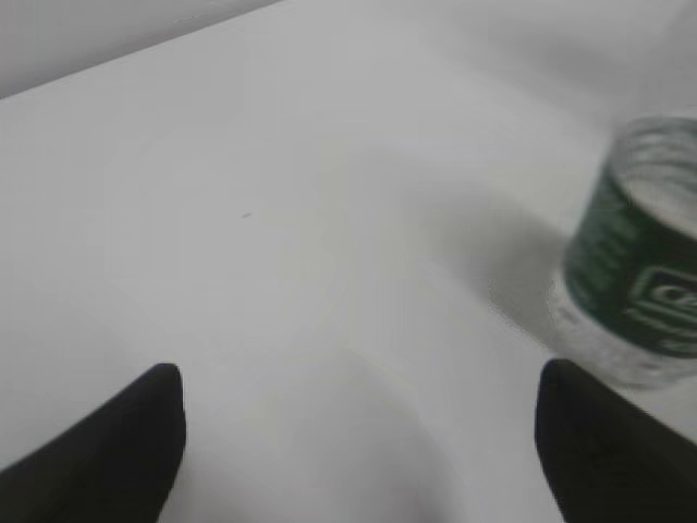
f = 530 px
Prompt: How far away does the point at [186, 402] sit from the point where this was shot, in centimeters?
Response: 18.1

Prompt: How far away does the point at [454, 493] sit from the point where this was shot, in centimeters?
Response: 15.9

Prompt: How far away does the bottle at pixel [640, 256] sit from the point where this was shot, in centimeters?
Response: 15.1

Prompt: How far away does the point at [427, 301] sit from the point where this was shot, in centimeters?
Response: 21.4

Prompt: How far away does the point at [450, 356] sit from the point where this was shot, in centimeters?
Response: 19.5

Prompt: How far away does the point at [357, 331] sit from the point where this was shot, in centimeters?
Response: 20.1

